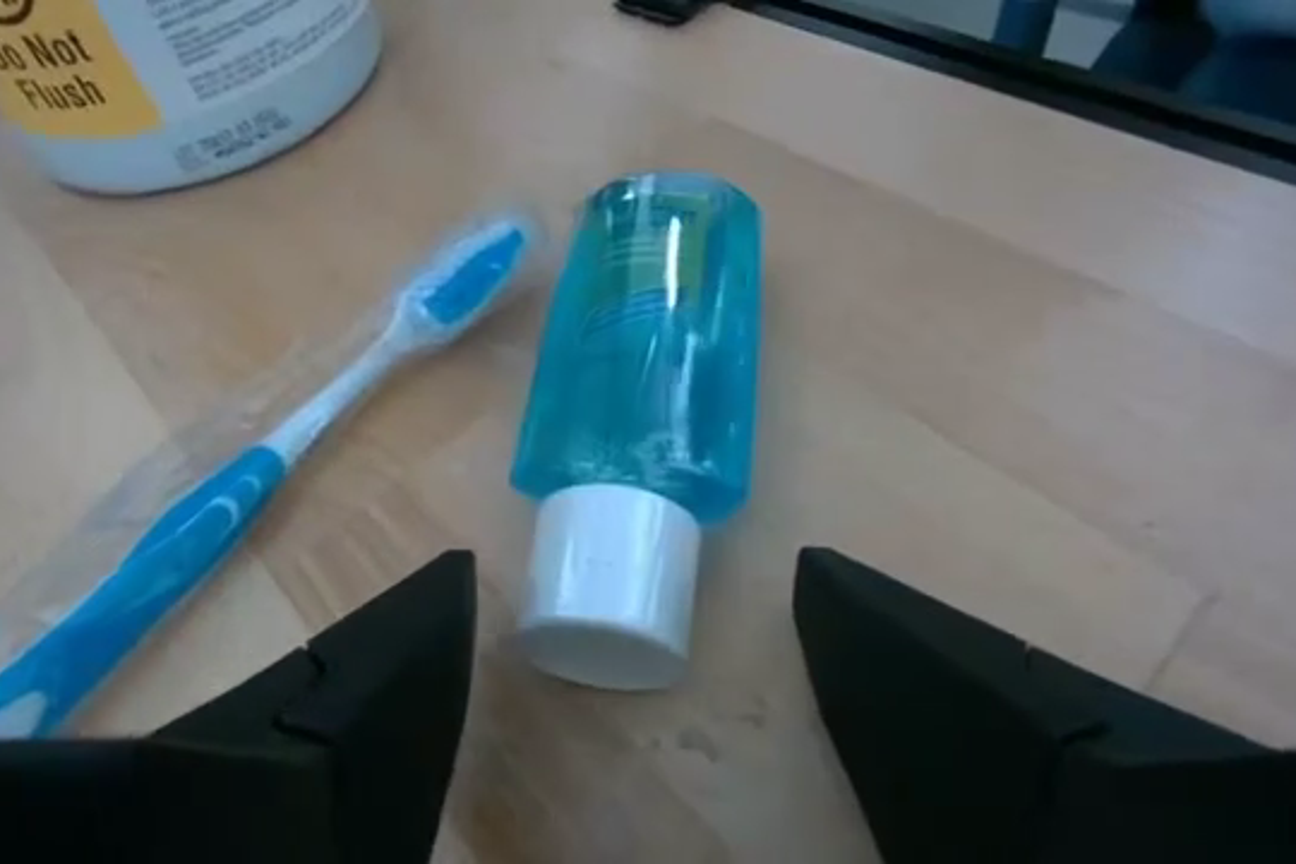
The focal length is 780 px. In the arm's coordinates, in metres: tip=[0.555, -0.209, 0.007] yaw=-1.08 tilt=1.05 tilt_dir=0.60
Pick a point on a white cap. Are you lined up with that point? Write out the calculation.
White cap: pixel (606, 625)
Going straight down, the gripper lands at: (632, 575)
Gap right in the picture: about -0.002 m
Gap up in the picture: about -0.015 m
Picture right, in the arm's axes = (cos(yaw), sin(yaw)) = (cos(-1.08), sin(-1.08)) = (0.471, -0.882)
Picture up, in the arm's axes = (-sin(yaw), cos(yaw)) = (0.882, 0.471)
Move = gap right * picture right + gap up * picture up = -0.002 * (0.471, -0.882) + (-0.015) * (0.882, 0.471) = (-0.014, -0.005) m
Target = tip + move = (0.555, -0.209) + (-0.014, -0.005) = (0.541, -0.214) m
Length of the move = sqrt((-0.014)^2 + (-0.005)^2) = 0.015 m
Lined up (within 0.02 m)? 0.015 < 0.02, so yes
